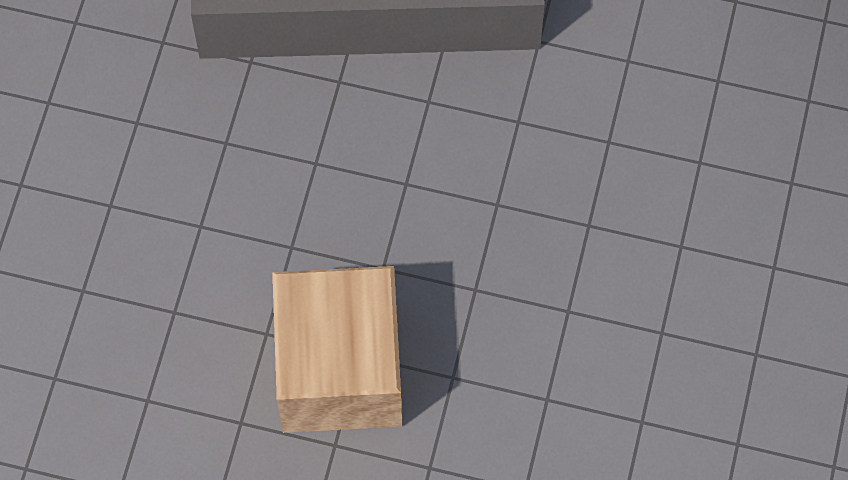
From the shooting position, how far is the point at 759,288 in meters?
0.680

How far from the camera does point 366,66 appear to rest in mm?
706

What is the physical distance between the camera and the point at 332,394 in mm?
636

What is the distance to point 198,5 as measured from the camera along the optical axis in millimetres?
682

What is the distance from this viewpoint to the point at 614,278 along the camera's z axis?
681 mm

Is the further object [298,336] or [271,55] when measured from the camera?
[271,55]

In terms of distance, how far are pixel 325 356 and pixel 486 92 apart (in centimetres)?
10.8

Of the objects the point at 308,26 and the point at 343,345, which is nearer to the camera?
the point at 343,345

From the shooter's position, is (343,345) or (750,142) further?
(750,142)

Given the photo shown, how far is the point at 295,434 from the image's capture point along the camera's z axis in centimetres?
66.4

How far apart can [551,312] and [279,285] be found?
0.082m

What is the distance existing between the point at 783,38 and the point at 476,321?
0.420 ft

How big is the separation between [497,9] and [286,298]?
107mm

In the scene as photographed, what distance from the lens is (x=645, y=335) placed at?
2.214ft

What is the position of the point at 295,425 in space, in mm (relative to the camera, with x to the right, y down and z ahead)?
(-35, 51, 657)

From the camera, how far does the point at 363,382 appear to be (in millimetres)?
636

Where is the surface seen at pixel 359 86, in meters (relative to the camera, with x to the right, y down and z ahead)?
(-0.019, -0.045, 0.704)
